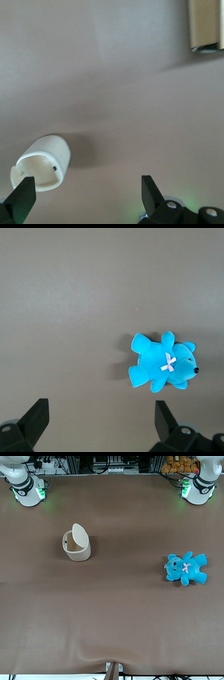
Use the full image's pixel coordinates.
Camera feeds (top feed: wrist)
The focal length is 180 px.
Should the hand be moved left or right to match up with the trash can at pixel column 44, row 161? Left.
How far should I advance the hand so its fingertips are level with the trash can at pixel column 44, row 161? Roughly 377 mm.
